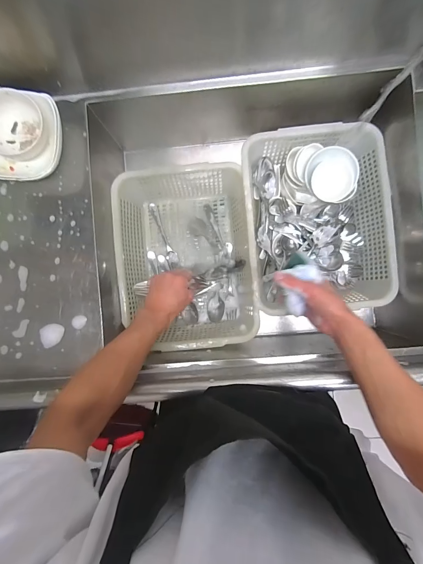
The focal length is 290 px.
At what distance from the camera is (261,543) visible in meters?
0.189

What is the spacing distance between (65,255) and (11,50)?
365 millimetres

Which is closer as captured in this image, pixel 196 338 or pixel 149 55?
pixel 196 338

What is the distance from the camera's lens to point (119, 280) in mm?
633

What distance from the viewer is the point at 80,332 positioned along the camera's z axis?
541 millimetres

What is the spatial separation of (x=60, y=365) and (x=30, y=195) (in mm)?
329

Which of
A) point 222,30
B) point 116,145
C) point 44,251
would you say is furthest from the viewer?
point 222,30

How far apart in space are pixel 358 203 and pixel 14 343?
795 mm

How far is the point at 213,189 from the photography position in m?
0.724

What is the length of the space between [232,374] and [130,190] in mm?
604

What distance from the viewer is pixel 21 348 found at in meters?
0.553

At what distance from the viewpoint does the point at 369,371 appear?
39.9 centimetres

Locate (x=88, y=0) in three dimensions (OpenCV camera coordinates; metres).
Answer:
(-0.284, -0.648, 0.663)

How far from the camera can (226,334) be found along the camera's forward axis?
65.0cm

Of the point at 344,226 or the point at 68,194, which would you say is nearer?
the point at 68,194

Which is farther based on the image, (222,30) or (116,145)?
(222,30)

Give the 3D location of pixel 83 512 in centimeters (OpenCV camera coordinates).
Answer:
(-10.1, 18.2, 22.8)

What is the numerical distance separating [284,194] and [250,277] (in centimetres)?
22.9

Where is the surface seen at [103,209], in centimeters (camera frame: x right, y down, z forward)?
(-22.2, -14.9, 59.0)

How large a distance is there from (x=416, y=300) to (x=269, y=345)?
1.303ft

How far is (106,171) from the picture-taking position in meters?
0.622

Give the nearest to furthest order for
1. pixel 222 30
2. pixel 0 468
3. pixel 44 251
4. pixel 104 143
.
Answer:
pixel 0 468, pixel 44 251, pixel 104 143, pixel 222 30

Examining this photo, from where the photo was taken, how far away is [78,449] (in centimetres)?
34.8
